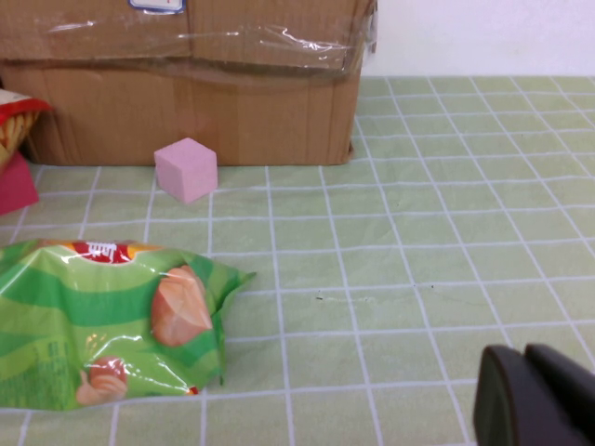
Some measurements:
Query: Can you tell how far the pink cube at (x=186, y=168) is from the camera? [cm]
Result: Approximately 45 cm.
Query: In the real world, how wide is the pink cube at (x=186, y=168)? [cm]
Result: Approximately 5 cm.
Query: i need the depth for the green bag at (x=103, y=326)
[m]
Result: Approximately 0.30 m.
